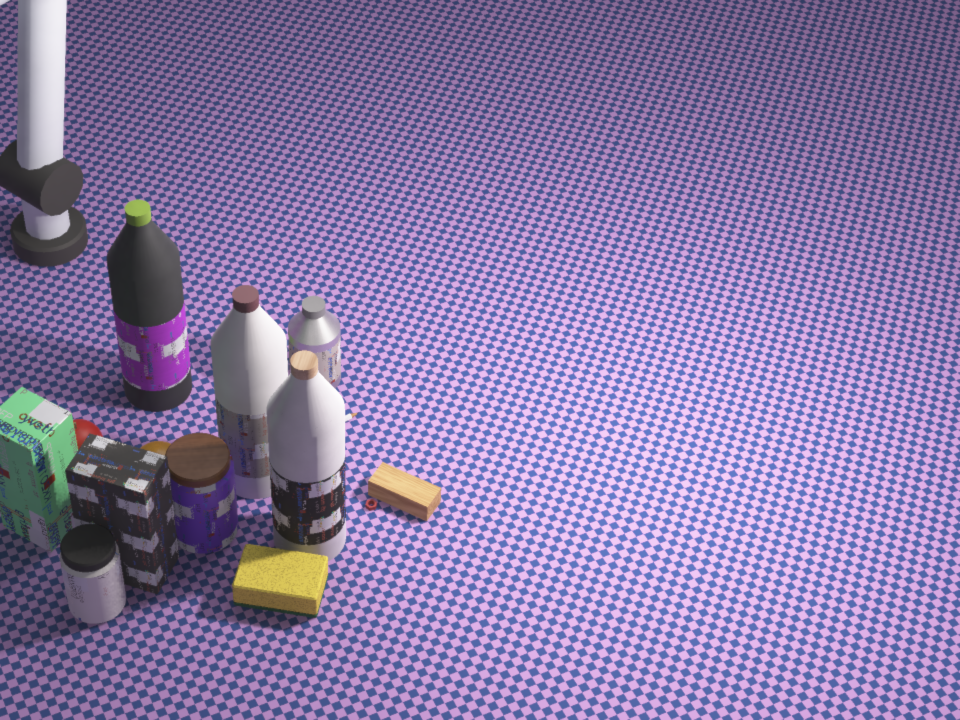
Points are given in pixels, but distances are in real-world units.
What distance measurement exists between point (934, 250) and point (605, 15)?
0.714 m

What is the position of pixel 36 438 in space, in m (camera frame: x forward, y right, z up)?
(2.040, -0.503, -0.089)

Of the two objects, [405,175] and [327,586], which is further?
[405,175]

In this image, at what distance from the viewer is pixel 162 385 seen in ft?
7.527

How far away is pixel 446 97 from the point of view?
2812 millimetres

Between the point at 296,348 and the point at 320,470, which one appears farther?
the point at 296,348

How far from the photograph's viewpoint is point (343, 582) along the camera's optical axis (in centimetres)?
215.2

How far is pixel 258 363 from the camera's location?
6.784 ft

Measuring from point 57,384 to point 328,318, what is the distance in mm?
372

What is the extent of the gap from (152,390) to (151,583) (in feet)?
0.956

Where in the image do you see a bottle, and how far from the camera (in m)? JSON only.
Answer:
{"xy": [149, 313], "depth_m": 2.200}

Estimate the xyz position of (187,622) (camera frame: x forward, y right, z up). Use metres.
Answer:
(2.101, -0.341, -0.306)

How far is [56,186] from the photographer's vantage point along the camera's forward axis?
7.938 feet

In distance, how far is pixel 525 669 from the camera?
2.078 m

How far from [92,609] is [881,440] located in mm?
1027

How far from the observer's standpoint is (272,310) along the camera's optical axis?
8.091 feet

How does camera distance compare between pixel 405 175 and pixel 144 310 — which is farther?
pixel 405 175

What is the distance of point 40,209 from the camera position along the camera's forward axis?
242.4 cm
